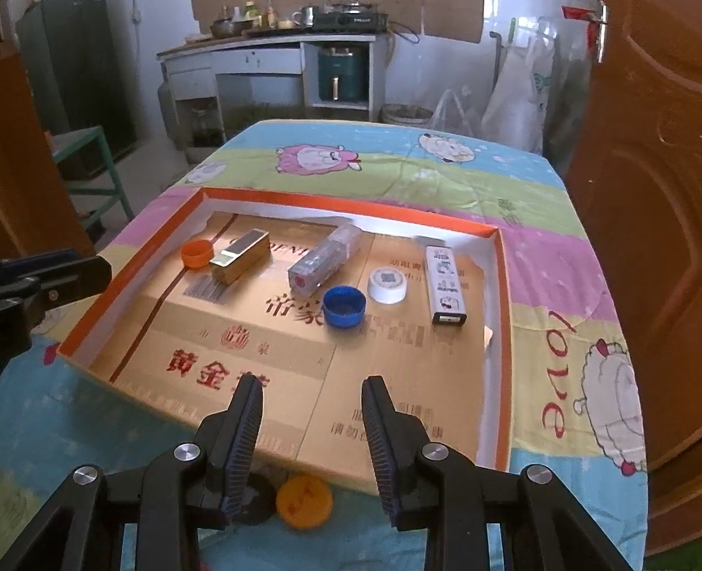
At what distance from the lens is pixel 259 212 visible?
342mm

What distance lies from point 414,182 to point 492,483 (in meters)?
0.382

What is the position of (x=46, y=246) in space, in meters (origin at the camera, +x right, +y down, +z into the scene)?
(-0.298, -0.042, 0.246)

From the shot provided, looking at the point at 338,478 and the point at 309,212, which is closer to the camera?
the point at 338,478

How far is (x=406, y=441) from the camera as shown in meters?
0.086

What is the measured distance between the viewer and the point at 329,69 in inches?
58.55

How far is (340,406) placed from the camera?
205 millimetres

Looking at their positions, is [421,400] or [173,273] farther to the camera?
[173,273]

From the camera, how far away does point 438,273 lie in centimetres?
27.1

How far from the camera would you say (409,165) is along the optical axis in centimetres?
44.2

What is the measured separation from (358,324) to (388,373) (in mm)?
43

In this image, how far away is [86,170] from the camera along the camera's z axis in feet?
6.196

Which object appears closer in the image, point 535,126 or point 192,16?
point 535,126

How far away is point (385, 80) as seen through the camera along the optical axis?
172.4 centimetres

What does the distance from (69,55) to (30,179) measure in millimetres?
2435

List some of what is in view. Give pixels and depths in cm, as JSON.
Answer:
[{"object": "orange lid", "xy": [304, 503], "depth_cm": 15.4}, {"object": "cardboard tray", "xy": [135, 281], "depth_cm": 26.1}, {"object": "table", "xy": [536, 258], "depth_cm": 31.6}]

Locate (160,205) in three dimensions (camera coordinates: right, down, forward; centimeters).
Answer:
(-22.9, -9.9, 37.3)

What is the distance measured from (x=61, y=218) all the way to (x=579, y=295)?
0.515 metres
